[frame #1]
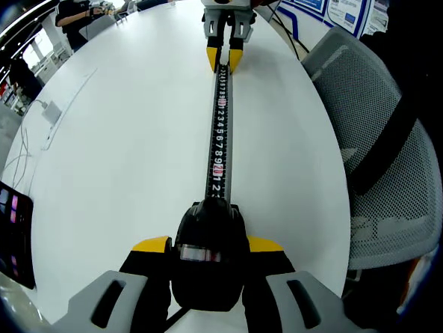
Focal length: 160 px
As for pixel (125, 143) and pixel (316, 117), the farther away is pixel (316, 117).
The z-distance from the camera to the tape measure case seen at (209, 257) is 7.6 cm.
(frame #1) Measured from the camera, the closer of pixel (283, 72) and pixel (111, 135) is pixel (111, 135).
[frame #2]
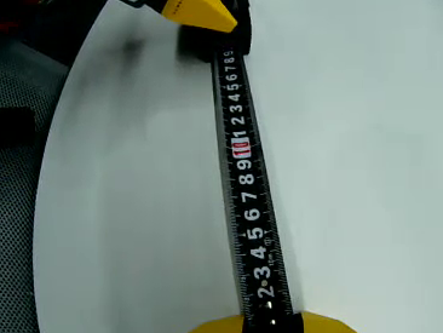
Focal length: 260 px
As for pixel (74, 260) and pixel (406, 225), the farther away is pixel (74, 260).
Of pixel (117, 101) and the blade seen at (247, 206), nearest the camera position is the blade seen at (247, 206).
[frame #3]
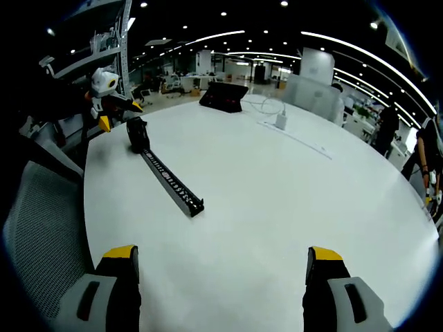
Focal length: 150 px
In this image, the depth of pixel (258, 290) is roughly 13.1 cm.
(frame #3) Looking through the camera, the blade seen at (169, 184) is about 24.1 cm away.
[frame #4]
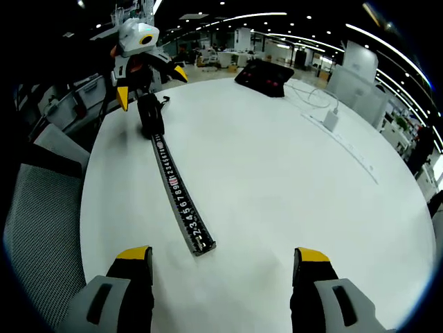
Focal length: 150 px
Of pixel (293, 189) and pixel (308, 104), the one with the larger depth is pixel (308, 104).
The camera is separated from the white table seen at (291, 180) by 20.5 cm.
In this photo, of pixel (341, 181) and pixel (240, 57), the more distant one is pixel (240, 57).
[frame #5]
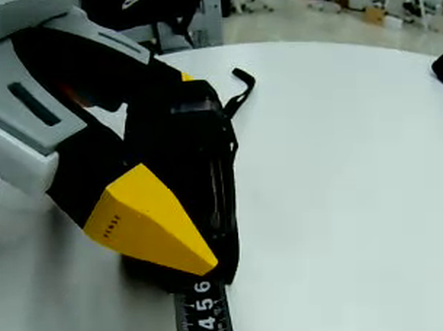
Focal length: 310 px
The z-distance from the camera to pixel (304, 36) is 258.1 cm.
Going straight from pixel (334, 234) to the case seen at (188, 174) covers 10.0 cm.
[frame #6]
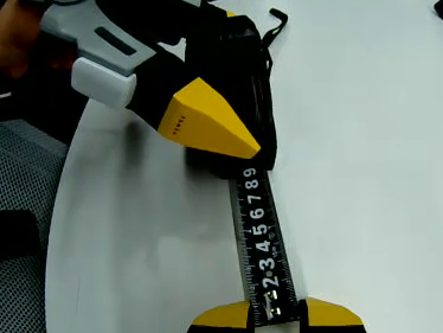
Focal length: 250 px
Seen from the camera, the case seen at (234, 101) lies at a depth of 13.1 cm.
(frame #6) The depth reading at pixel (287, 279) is 10.8 cm.
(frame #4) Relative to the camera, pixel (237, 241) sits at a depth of 15.2 cm.
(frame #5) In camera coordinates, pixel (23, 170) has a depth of 9.3 cm.
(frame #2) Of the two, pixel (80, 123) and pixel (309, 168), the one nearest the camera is pixel (309, 168).
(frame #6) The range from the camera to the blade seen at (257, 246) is 12.8 cm.
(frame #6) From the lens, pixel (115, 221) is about 18.0 cm away.
